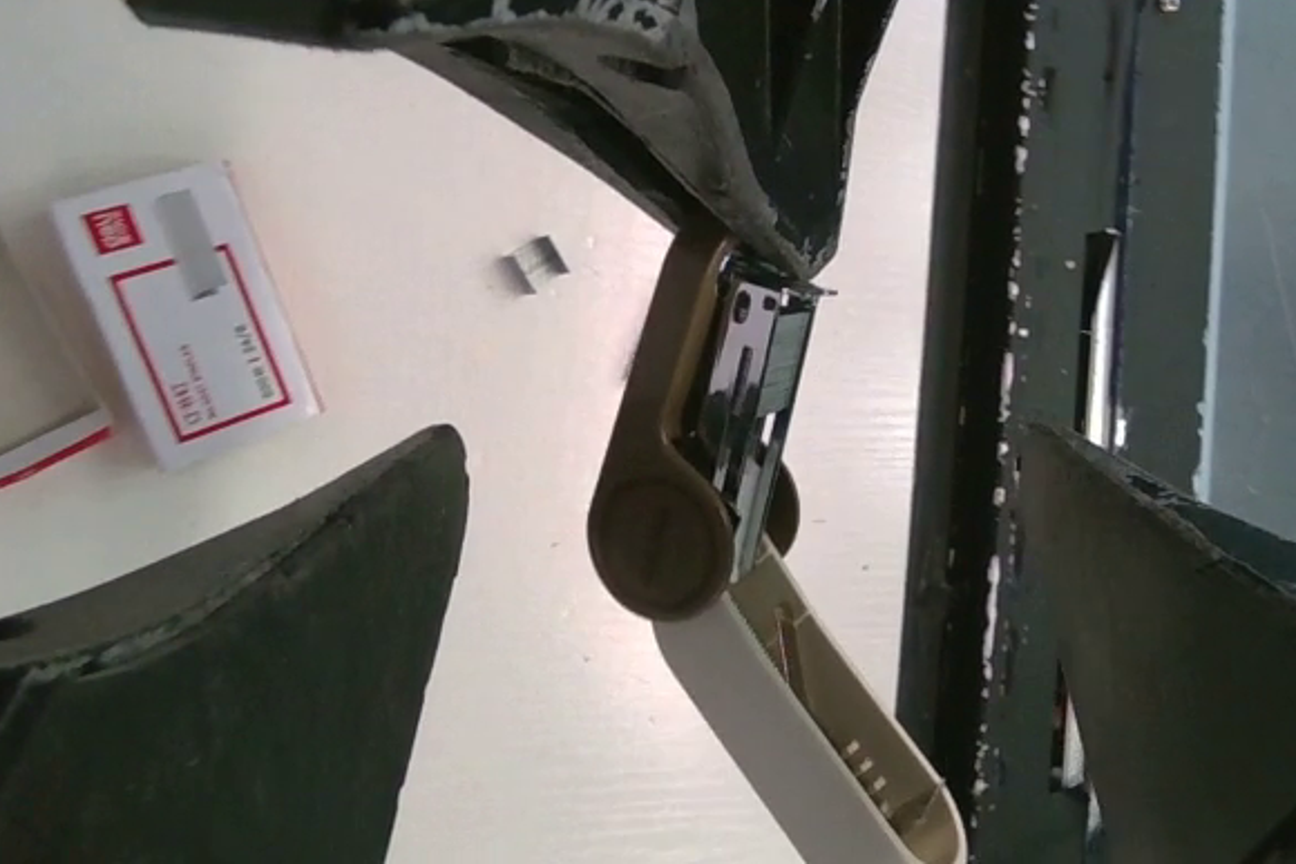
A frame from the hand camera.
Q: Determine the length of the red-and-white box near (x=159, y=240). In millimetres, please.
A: Around 67 millimetres long.
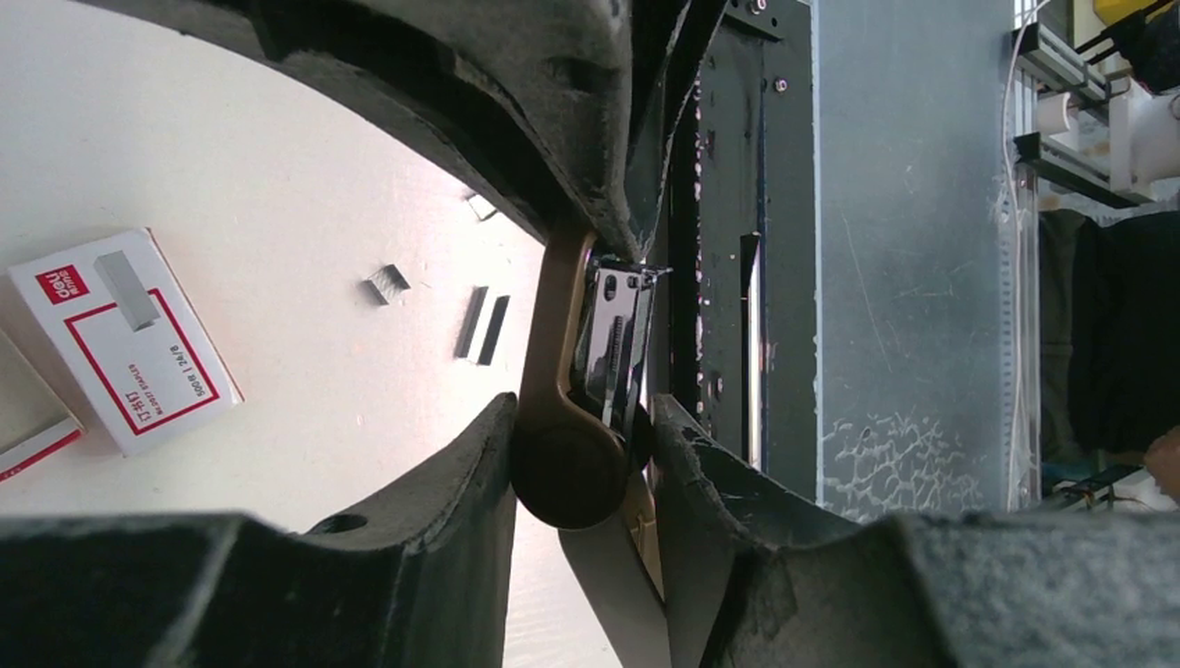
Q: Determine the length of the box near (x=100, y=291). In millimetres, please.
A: Around 68 millimetres long.
